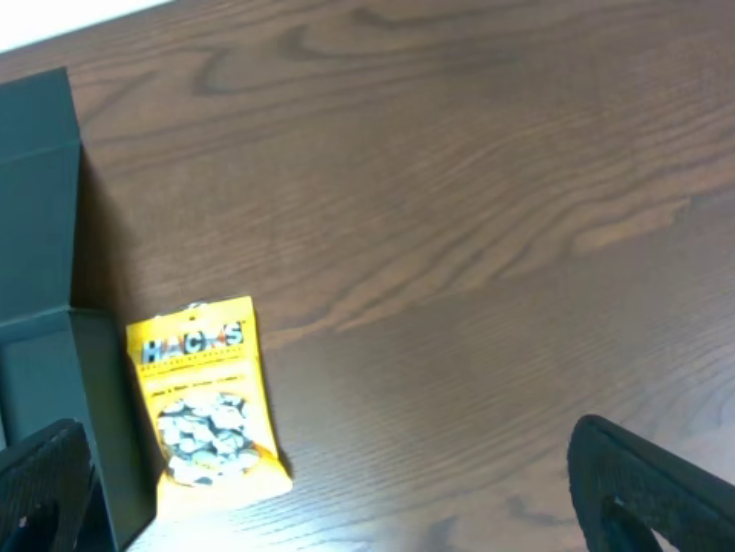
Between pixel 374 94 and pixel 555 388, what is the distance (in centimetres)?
31.2

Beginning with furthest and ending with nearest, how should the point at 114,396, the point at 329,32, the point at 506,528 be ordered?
the point at 329,32
the point at 506,528
the point at 114,396

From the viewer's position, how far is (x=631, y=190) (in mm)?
477

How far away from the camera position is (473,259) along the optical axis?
1.503 ft

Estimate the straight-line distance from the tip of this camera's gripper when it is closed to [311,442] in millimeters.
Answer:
355

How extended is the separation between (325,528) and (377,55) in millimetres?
430

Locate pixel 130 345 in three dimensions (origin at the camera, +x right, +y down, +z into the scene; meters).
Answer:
(-0.208, 0.061, 0.419)

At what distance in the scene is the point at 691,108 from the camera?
49.0 cm

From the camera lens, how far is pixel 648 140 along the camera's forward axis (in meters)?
0.483

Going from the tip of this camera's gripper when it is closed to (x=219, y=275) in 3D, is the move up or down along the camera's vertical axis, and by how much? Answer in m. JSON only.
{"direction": "up", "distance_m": 0.035}

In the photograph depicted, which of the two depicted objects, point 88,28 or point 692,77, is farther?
point 692,77

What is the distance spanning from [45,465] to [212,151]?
41.2cm

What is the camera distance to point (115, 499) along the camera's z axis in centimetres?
34.6

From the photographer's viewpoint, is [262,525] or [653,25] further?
[653,25]

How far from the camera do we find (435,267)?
45.5 centimetres

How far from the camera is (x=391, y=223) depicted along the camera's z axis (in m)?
0.456

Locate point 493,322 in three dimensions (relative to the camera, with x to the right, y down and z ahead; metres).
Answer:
(0.111, 0.041, 0.454)

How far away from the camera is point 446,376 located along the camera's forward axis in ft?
1.461

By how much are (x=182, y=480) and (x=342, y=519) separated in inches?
5.46

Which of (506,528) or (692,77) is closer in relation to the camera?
(506,528)

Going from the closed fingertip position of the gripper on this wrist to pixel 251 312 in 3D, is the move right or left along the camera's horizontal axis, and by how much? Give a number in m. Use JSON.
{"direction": "left", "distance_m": 0.094}

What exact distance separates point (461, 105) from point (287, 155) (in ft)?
0.558

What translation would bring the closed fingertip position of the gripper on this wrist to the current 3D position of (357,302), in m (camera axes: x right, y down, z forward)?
(-0.001, -0.010, 0.351)

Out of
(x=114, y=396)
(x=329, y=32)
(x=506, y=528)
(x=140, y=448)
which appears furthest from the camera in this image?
(x=329, y=32)

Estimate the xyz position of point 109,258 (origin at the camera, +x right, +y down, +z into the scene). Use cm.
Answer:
(-23.5, -1.6, 43.2)

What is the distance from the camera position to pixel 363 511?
1.402 feet

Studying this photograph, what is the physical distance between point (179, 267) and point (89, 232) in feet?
0.299
